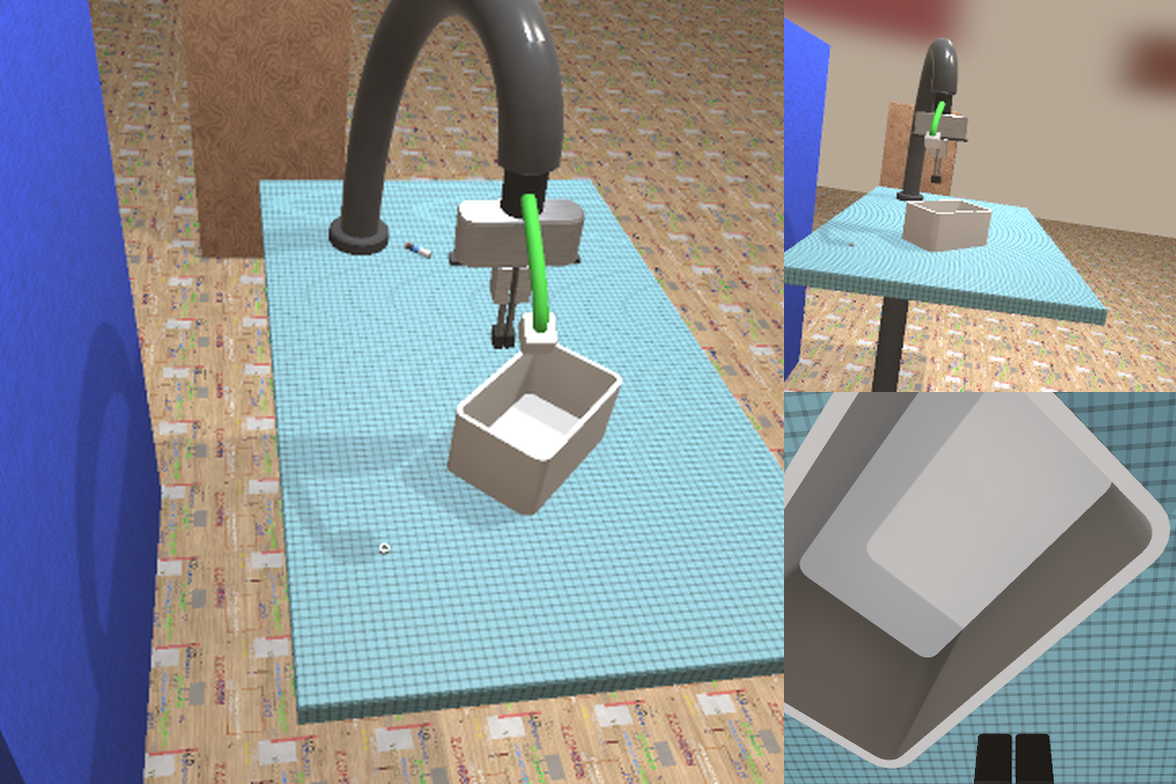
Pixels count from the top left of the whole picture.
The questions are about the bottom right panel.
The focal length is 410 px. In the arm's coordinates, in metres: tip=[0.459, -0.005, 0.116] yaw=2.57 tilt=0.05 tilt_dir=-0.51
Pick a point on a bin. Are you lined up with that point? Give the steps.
Bin: at (933, 559)
Spot straight below the gripper: (1018, 669)
Offset right in the picture ≈ -0.054 m
Offset up in the picture ≈ 0.013 m
Picture right, in the arm's axes = (cos(yaw), sin(yaw)) = (cos(2.57), sin(2.57)) = (-0.841, 0.541)
Picture up, in the arm's axes = (-sin(yaw), cos(yaw)) = (-0.541, -0.841)
Move = offset right * picture right + offset up * picture up = -0.054 * (-0.841, 0.541) + 0.013 * (-0.541, -0.841) = (0.038, -0.040) m
Goal = tip + move = (0.459, -0.005) + (0.038, -0.040) = (0.497, -0.045) m
Distance to move = sqrt(0.038^2 + (-0.040)^2) = 0.055 m
Lined up (within 0.02 m)? 0.055 >= 0.02, so no
